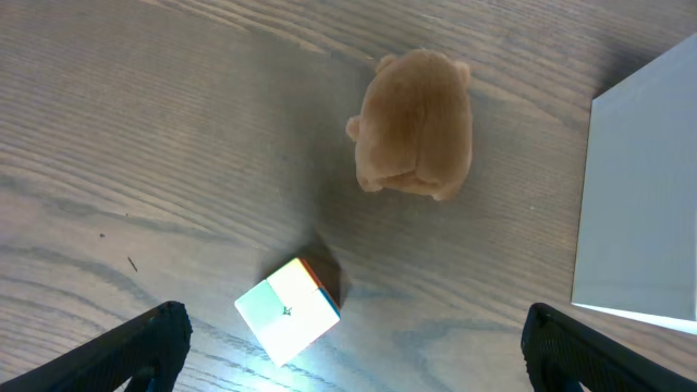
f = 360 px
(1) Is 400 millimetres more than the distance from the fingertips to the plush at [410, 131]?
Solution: Yes
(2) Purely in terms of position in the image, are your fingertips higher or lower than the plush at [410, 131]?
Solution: Lower
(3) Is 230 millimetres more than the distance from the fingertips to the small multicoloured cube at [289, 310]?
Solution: Yes
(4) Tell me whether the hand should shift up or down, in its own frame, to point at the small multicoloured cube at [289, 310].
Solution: Down
